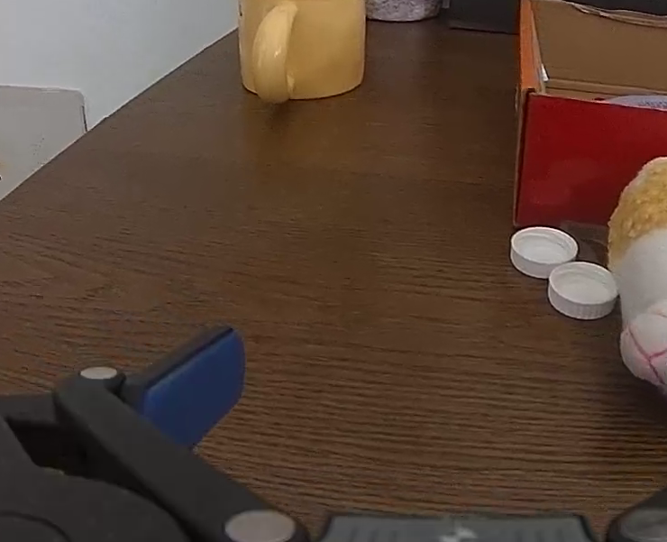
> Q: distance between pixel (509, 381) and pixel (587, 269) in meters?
0.069 m
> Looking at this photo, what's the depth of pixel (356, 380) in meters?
0.243 m
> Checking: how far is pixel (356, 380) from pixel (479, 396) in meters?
0.044 m
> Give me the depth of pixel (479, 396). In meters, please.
0.231 m
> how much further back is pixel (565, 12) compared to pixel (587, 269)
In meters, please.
0.181 m
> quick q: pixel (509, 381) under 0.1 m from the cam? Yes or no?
no
